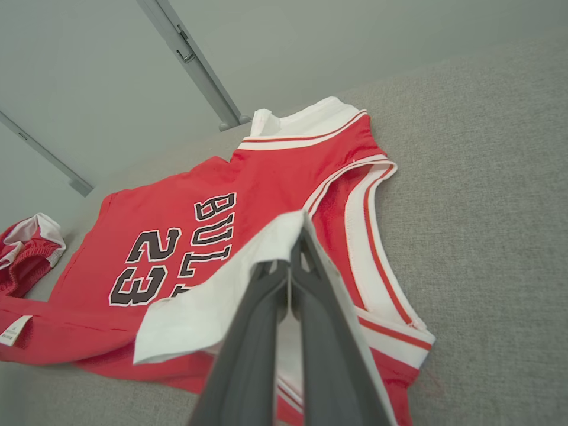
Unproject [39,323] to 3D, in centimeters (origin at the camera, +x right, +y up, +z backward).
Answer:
(-23.1, -10.5, -26.6)

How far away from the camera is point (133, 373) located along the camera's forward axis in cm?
22.7

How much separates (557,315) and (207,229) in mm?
252

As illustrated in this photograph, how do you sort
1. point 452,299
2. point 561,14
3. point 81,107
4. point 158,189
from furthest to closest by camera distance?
point 81,107, point 561,14, point 158,189, point 452,299

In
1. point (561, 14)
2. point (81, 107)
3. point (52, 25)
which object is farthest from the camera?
point (81, 107)

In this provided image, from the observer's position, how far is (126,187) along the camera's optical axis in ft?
1.611

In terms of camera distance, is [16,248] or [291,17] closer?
[16,248]

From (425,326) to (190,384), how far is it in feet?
0.515

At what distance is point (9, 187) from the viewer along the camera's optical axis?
111.0 centimetres

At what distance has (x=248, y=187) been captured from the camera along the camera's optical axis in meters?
0.281

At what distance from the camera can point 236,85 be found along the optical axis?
73.3 cm

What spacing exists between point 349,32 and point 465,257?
0.554 meters

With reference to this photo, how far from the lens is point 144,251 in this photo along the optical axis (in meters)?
0.312

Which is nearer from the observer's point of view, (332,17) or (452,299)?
(452,299)

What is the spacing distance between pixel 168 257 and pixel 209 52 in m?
0.584

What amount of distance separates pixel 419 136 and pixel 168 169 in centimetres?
35.5

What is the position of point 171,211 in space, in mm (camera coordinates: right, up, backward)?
(-129, 2, -336)

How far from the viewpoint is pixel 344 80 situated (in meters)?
0.647

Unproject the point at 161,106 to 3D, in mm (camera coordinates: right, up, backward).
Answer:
(-355, 310, -841)

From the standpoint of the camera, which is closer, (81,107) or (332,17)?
(332,17)

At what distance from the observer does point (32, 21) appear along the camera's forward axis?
727 millimetres

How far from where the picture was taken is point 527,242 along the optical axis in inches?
6.14

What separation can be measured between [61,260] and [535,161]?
1.855 ft
